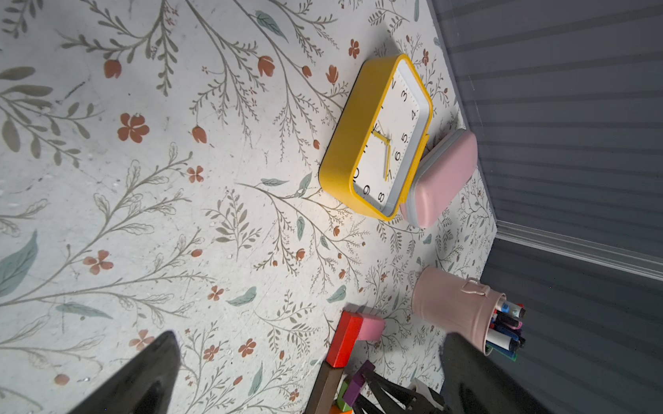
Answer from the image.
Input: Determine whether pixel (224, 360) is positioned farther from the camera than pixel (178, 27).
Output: yes
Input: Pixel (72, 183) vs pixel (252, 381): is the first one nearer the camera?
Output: yes
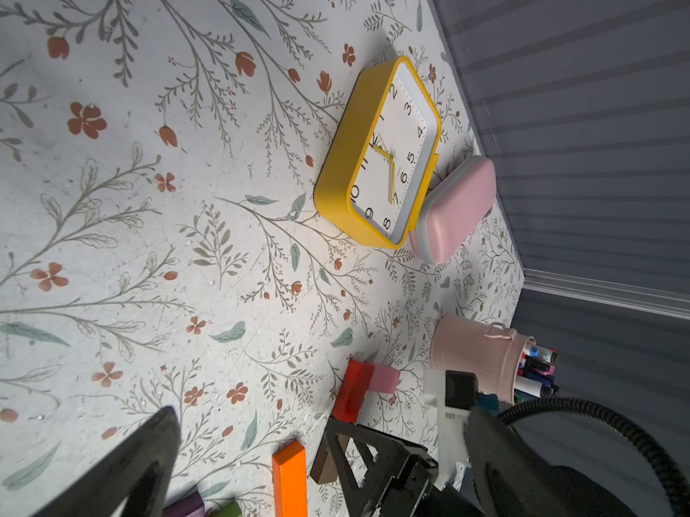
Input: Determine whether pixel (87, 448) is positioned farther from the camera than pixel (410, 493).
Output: no
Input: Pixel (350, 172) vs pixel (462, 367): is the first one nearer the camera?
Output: yes
